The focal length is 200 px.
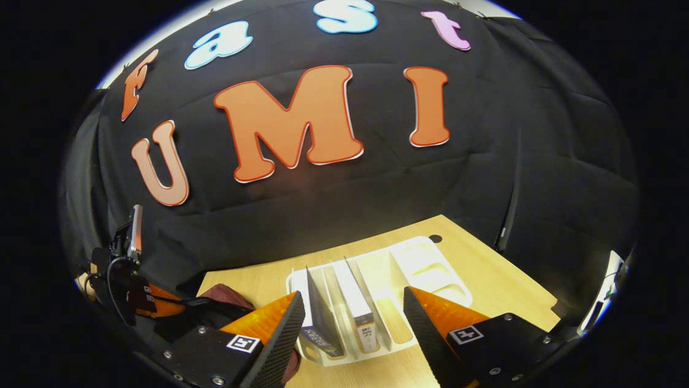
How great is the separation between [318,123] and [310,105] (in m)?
0.059

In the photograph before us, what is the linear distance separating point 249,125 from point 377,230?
0.590 m

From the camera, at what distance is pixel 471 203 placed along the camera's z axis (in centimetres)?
75.7

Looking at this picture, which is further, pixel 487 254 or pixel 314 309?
pixel 487 254

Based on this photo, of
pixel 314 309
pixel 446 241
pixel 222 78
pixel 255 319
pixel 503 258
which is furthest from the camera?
pixel 446 241

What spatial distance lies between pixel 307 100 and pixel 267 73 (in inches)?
5.41

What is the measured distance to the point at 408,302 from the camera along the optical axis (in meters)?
0.119

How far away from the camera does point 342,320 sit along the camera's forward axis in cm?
41.1

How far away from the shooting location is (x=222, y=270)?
25.27 inches

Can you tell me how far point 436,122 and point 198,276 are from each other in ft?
3.722

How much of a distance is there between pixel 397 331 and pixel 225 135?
0.703 meters

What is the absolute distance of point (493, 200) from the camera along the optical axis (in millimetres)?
736

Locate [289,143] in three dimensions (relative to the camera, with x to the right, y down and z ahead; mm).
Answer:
(-137, -146, 469)

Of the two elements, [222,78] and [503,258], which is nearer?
[222,78]

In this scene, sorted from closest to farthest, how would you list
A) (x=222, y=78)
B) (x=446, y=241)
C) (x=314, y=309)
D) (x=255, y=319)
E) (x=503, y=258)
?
(x=255, y=319) < (x=314, y=309) < (x=222, y=78) < (x=503, y=258) < (x=446, y=241)

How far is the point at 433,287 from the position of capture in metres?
0.323

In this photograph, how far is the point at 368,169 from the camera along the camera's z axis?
1.860ft

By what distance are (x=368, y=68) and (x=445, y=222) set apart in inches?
28.60

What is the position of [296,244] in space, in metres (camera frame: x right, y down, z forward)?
(-0.170, 0.202, 0.658)

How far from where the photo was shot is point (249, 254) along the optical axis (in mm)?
636

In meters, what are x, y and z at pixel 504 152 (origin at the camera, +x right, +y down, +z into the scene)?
(0.701, -0.225, 0.630)

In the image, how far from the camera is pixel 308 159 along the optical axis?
503mm

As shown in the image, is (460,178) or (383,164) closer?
(383,164)
